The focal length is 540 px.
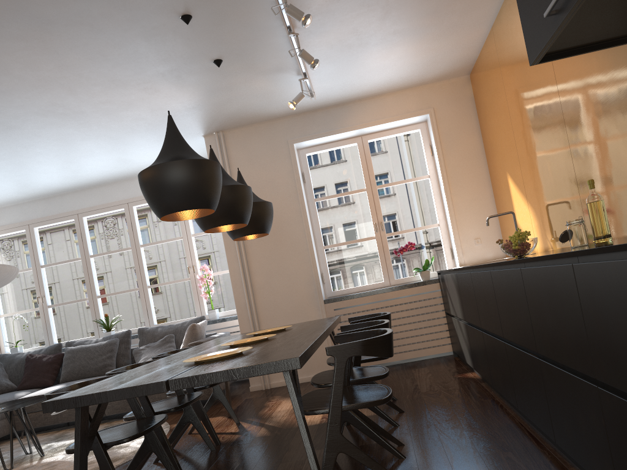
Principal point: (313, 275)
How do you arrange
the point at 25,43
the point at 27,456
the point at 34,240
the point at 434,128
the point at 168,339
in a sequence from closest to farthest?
1. the point at 25,43
2. the point at 27,456
3. the point at 434,128
4. the point at 168,339
5. the point at 34,240

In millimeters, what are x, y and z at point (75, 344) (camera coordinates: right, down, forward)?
(-2798, 812, 6352)

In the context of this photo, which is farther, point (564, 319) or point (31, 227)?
point (31, 227)

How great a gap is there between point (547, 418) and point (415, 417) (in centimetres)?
117

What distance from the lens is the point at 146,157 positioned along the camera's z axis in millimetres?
6207

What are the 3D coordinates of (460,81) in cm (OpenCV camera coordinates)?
(150, -198, 553)

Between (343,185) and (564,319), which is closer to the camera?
(564,319)

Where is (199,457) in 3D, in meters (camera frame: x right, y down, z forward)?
(-0.74, 1.18, 3.51)

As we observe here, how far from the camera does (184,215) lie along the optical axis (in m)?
2.87

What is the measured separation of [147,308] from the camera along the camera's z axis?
6.87 metres

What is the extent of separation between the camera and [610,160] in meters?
2.87

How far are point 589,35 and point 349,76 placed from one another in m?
2.91

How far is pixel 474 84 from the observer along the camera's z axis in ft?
17.7

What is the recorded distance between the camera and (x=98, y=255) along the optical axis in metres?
6.97

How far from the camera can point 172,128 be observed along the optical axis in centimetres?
270

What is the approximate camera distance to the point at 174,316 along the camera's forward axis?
61772 millimetres

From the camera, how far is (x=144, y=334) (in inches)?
245

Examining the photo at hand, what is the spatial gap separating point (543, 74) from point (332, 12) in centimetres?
148

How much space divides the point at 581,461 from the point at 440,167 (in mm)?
3937

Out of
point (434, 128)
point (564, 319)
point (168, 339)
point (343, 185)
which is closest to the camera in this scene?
point (564, 319)

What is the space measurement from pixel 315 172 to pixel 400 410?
55.3 metres

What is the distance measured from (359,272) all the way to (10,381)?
167ft

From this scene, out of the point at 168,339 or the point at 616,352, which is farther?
the point at 168,339
